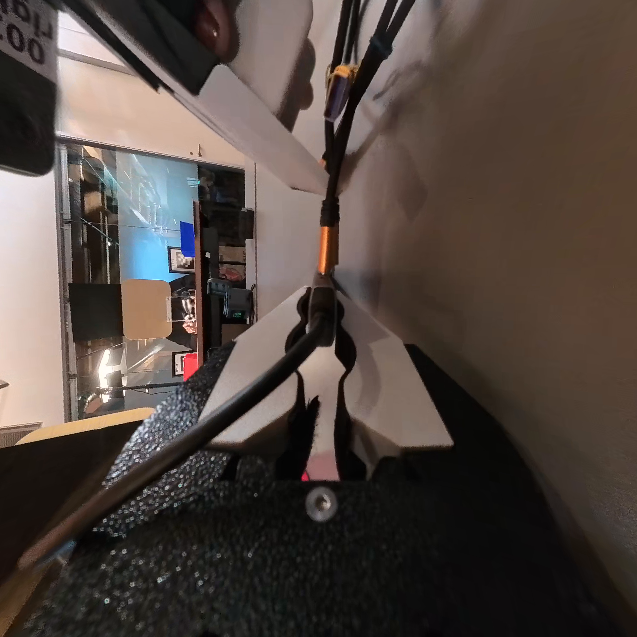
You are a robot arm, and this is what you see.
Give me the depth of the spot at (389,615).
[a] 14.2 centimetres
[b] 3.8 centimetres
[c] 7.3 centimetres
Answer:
[b]
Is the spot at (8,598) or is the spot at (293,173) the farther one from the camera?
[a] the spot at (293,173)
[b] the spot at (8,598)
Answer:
[b]
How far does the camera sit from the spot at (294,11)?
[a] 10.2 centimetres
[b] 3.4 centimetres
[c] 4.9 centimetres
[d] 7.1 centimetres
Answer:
[a]
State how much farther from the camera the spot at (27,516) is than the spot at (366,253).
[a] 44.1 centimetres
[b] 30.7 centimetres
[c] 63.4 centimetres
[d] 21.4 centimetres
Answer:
[d]
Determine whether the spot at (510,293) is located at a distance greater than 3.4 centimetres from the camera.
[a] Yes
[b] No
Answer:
[a]
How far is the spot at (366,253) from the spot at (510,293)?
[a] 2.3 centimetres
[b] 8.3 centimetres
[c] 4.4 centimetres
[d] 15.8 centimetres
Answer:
[b]
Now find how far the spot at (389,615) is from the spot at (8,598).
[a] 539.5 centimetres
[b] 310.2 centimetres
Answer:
[b]
